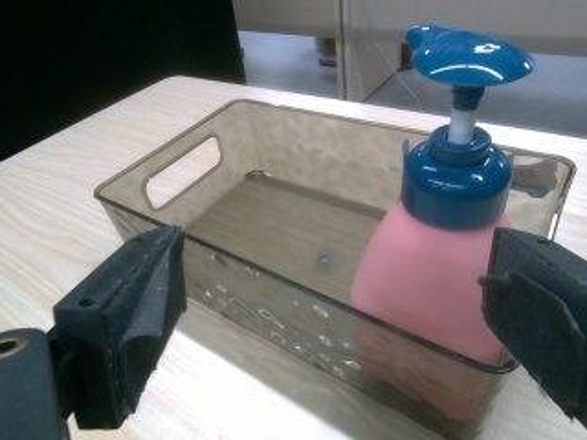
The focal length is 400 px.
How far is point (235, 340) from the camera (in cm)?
25.4
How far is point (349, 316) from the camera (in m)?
0.170
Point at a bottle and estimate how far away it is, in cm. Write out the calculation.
Position in the image: (424, 259)
Endpoints: (423, 336), (489, 37)
Apparent size = √((489 - 423)² + (336 - 37)²) = 306 px
True size ≈ 10.7 cm
Distance = focal length · true size / apparent size = 400 · 10.7 / 306 = 14.0 cm
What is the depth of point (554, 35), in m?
1.280
